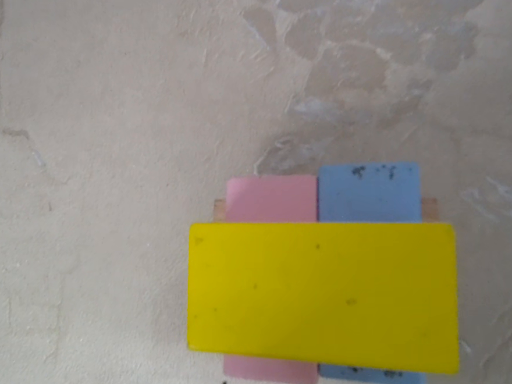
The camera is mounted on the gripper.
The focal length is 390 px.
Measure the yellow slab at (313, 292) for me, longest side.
~6.0 cm.
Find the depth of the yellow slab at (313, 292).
~9.0 cm.
